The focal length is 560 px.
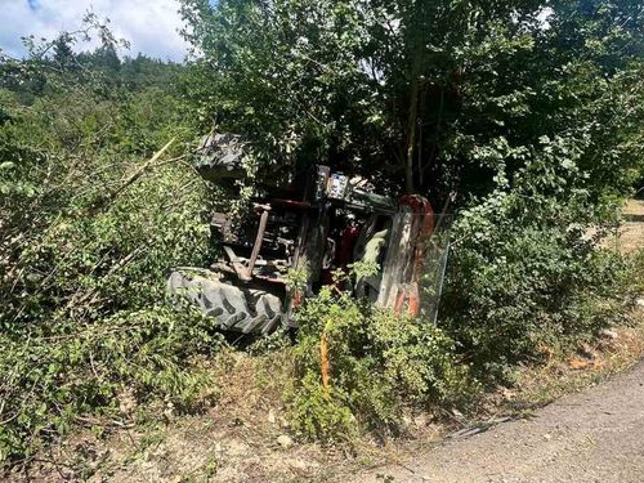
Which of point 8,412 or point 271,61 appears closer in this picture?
point 8,412

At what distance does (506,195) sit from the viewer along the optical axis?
18.3 feet

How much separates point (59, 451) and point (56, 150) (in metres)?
2.61

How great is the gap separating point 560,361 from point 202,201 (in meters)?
4.17

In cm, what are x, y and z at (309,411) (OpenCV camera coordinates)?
(-9, 124, 410)

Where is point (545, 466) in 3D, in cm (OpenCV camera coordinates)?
(150, 152, 383)

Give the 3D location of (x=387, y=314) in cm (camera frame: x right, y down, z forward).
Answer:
(56, 64, 490)

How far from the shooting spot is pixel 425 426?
4.58 metres

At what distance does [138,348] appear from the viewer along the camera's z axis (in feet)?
14.9

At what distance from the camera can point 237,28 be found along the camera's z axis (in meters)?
5.85

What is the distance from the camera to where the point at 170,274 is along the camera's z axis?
5181mm

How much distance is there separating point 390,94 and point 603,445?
3.75m

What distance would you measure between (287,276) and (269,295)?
1.39 ft

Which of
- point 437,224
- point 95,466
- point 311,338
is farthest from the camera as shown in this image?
point 437,224

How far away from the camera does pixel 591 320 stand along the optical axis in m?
5.94

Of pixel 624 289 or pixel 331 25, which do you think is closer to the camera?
pixel 331 25

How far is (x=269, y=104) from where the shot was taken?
582cm

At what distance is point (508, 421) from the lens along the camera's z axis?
4.59m

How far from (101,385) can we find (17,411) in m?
0.59

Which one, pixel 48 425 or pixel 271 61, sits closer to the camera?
pixel 48 425

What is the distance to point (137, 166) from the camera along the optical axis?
5.06 m

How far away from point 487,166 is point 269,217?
2.43m

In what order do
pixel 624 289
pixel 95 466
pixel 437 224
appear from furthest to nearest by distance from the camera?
pixel 624 289 > pixel 437 224 > pixel 95 466
